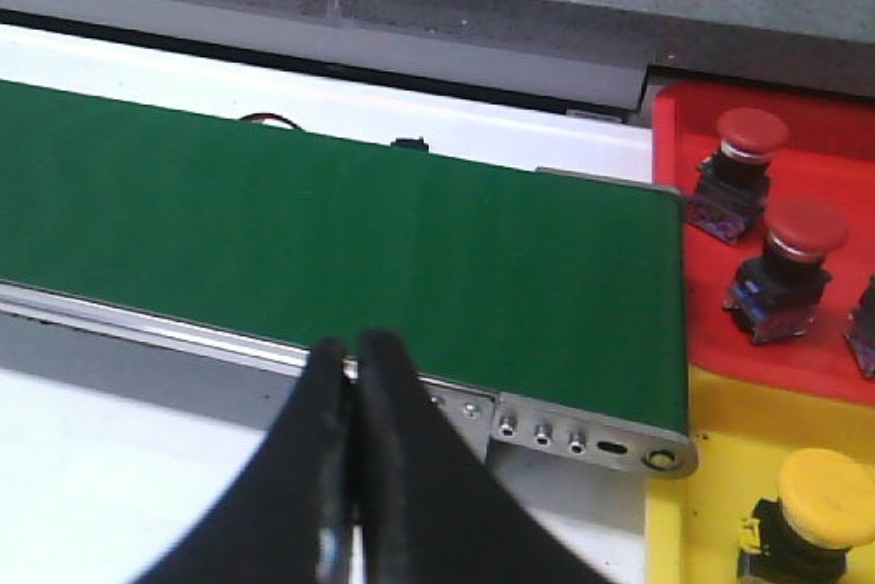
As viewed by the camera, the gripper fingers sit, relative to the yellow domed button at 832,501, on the left.
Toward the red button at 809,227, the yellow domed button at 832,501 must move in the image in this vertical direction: up.
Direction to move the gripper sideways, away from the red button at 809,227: left.
